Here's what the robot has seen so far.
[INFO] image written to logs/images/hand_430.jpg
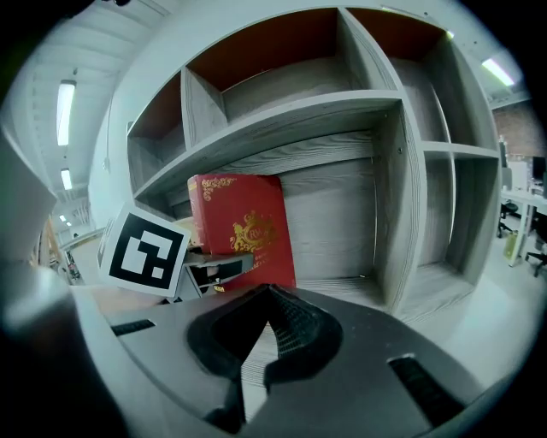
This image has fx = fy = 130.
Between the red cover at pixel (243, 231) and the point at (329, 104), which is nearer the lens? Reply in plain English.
The point at (329, 104) is nearer the lens.
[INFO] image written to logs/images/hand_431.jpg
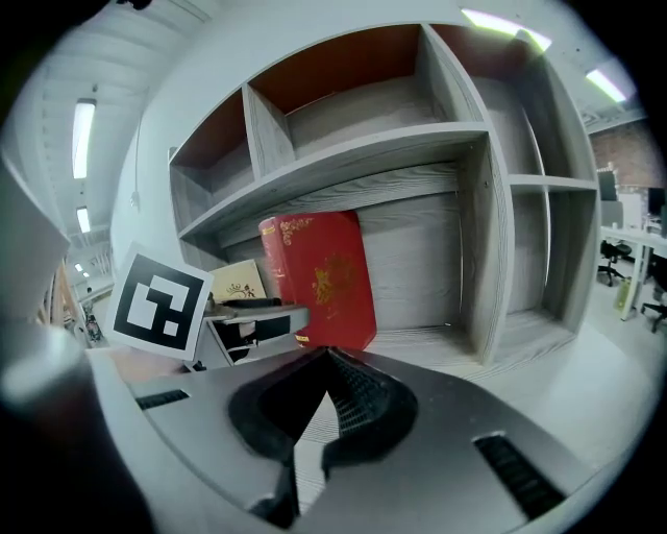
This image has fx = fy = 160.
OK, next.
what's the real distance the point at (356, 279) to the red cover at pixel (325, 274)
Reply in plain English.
The distance is about 7.6 cm.
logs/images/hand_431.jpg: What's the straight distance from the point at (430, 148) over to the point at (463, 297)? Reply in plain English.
~27.2 cm
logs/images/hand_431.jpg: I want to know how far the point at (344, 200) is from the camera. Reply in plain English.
The camera is 27.8 cm from the point at (344, 200).
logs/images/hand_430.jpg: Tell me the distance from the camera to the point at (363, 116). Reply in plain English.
I'd estimate 13.2 cm.
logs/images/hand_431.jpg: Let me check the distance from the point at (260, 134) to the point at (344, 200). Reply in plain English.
Straight line: 18.3 cm.
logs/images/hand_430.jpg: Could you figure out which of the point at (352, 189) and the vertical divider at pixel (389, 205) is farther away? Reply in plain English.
I think the point at (352, 189).
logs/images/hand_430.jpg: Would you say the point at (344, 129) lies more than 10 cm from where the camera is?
Yes.
